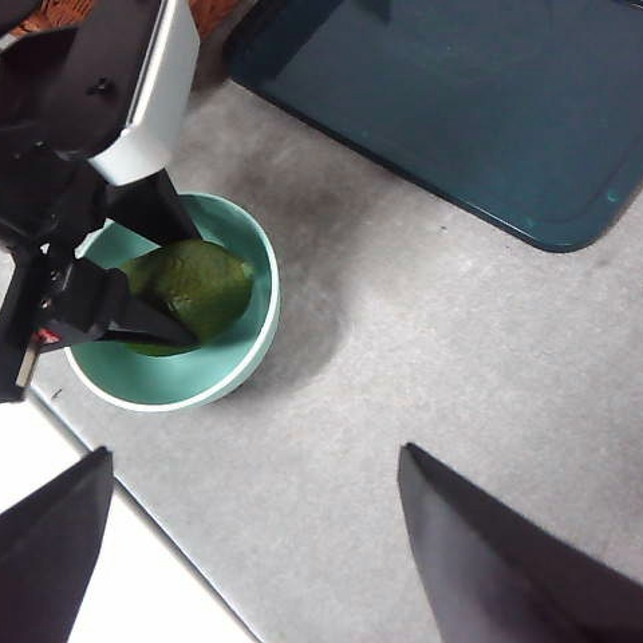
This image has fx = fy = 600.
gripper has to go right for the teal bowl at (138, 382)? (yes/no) no
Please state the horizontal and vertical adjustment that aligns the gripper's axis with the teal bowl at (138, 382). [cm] The gripper should go 6.3 centimetres left and 7.7 centimetres down.
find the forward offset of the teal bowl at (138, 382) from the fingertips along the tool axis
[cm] Around 18.6 centimetres forward.
